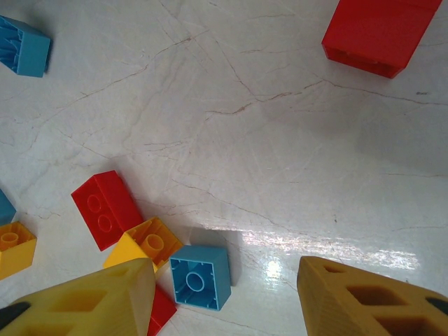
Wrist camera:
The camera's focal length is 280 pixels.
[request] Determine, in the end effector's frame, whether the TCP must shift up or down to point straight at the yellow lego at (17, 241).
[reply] Down.
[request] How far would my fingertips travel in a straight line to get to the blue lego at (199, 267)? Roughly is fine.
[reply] 83mm.
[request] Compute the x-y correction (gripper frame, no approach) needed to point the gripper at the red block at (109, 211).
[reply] Left by 80mm / down by 39mm.
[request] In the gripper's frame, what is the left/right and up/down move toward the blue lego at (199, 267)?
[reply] Left by 15mm / down by 58mm.
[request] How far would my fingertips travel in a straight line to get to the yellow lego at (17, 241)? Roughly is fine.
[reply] 263mm.
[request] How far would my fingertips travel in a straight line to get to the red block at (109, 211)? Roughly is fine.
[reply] 127mm.
